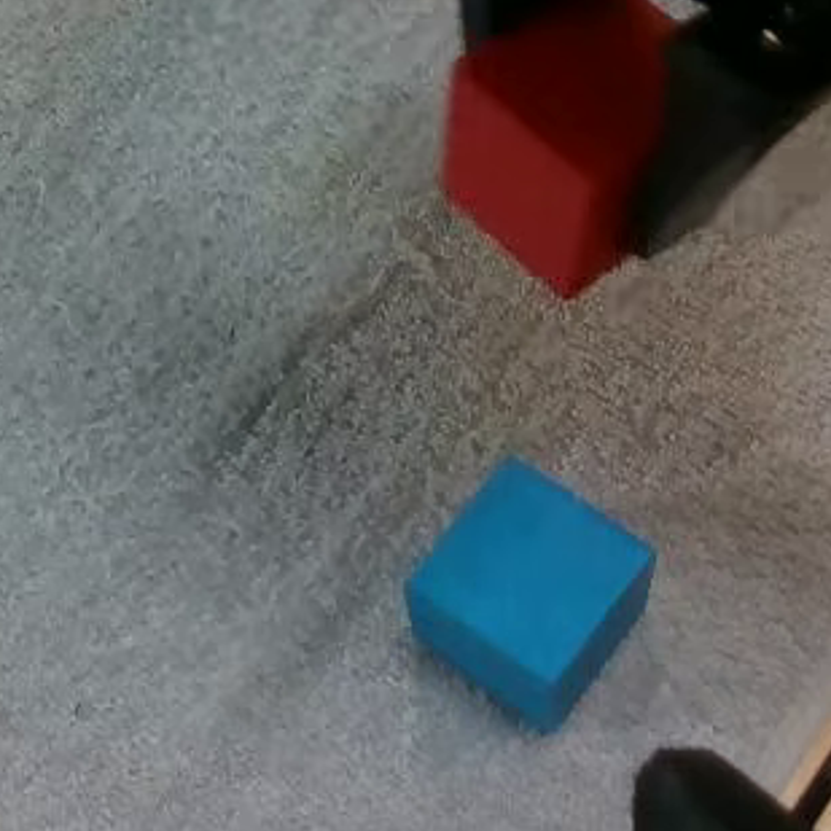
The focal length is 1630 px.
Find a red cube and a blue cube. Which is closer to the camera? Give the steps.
Red cube: at (555, 133), depth: about 30.4 cm
Blue cube: at (531, 590), depth: about 35.7 cm
Compare the depths: 30.4 < 35.7
Answer: red cube
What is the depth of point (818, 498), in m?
0.396
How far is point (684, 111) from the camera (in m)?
0.273
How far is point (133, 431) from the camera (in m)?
0.441
